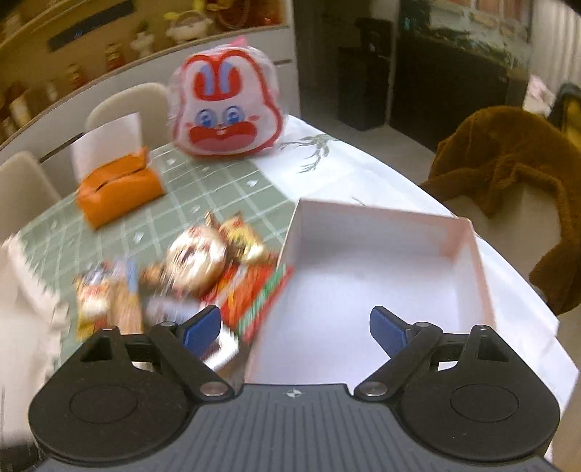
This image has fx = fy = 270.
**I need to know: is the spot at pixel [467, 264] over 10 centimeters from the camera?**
yes

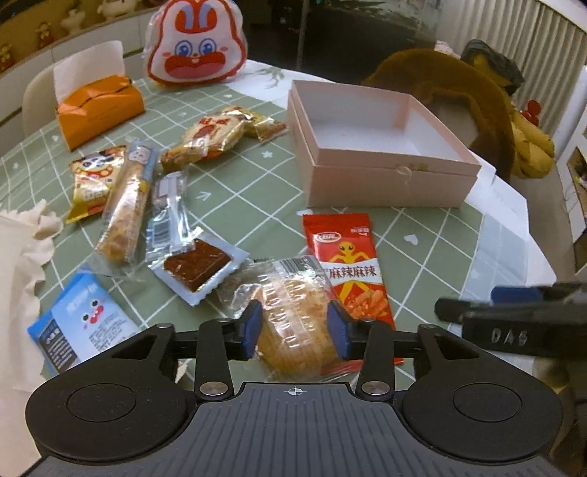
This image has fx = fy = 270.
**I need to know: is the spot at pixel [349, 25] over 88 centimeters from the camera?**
yes

